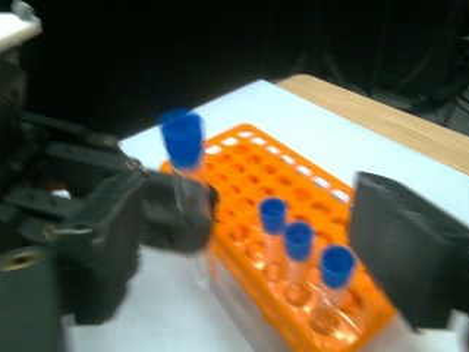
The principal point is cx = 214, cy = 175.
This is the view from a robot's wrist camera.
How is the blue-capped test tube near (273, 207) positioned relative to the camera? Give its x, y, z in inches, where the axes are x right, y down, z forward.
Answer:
(1.3, 0.7, 7.2)
